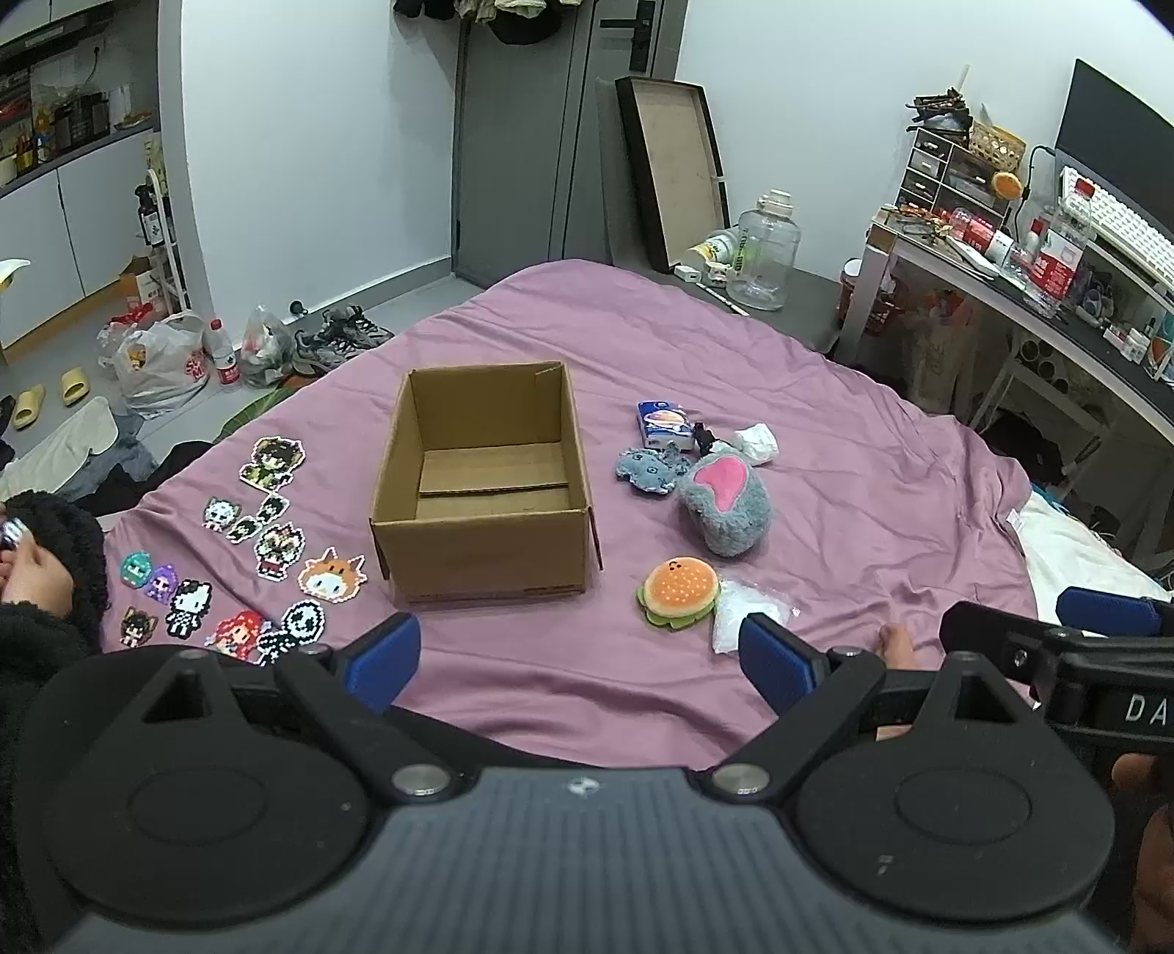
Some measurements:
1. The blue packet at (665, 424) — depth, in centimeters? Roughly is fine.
~55 cm
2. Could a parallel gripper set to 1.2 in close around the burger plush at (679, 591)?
no
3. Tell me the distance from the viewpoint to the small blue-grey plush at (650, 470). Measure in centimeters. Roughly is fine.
~51 cm
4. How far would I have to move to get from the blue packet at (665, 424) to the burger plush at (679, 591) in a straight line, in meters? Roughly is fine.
~0.21 m
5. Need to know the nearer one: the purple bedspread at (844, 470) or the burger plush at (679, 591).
the burger plush
